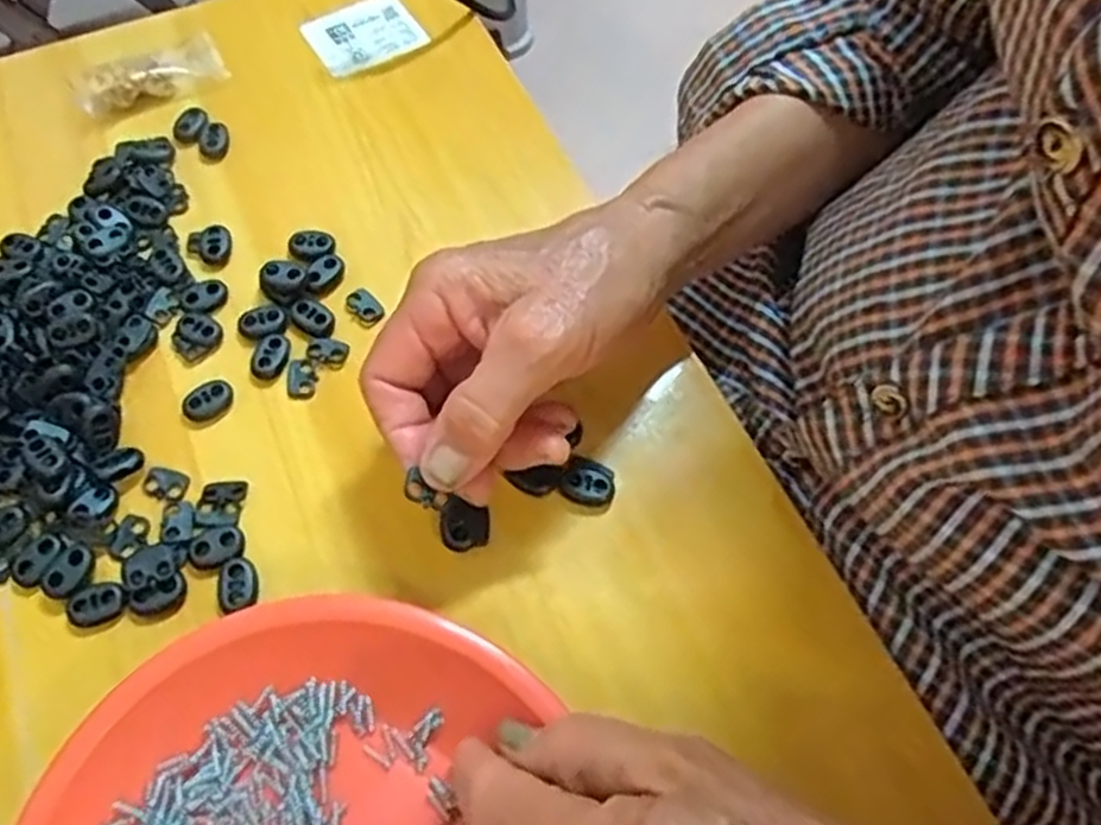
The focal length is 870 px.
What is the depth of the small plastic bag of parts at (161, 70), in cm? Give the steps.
Edge pixels: (77, 99), (221, 55)
Physical size ≈ 8.1 cm
Apparent size = √((221 − 77)² + (99 − 55)²) = 151 px
Distance = focal length × physical size / apparent size = 870 × 8.1 / 151 = 46.7 cm
